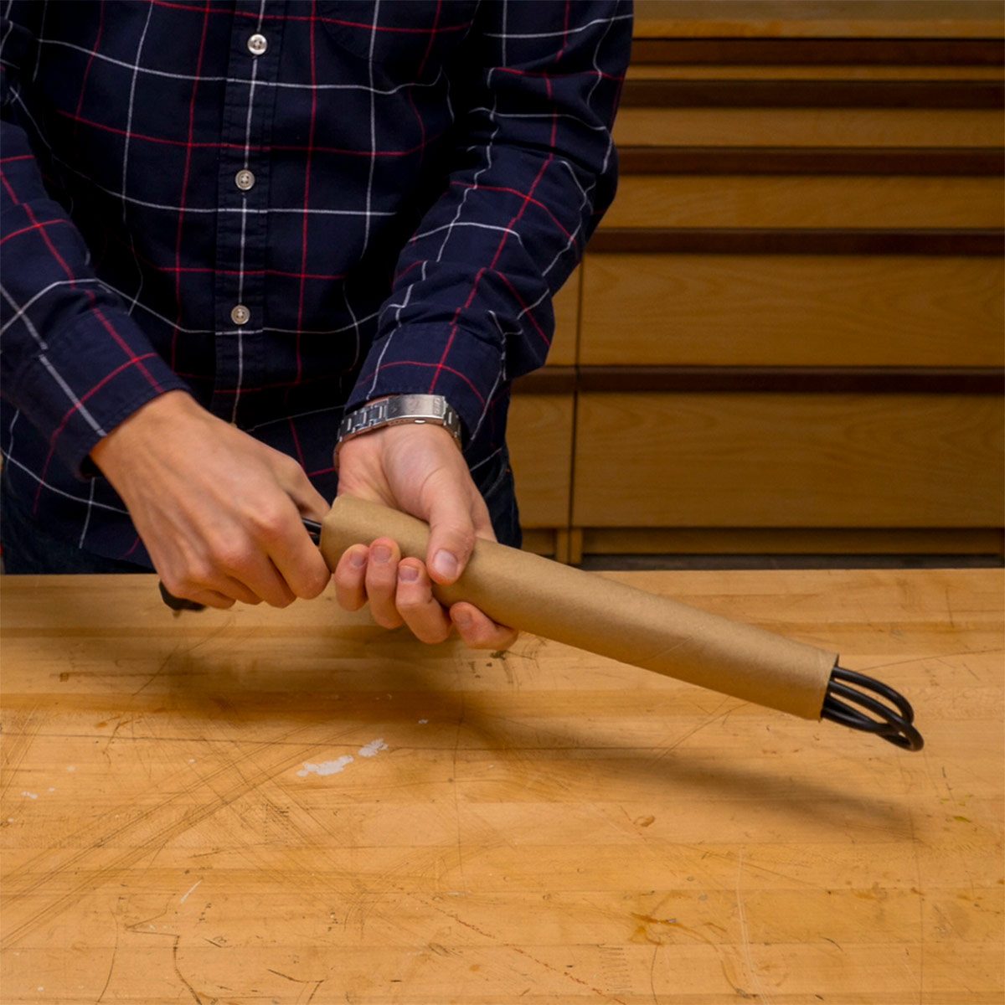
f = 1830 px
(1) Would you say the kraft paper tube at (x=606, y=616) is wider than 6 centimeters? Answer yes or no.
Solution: No
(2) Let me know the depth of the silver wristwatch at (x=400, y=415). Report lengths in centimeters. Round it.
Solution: 104 centimeters, roughly.
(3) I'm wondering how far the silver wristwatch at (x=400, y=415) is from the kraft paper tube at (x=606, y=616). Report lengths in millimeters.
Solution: Best guess: 185 millimeters.
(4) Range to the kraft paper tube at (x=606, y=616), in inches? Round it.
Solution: It's roughly 37 inches from the lens.
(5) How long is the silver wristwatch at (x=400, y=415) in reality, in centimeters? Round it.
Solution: About 7 centimeters.
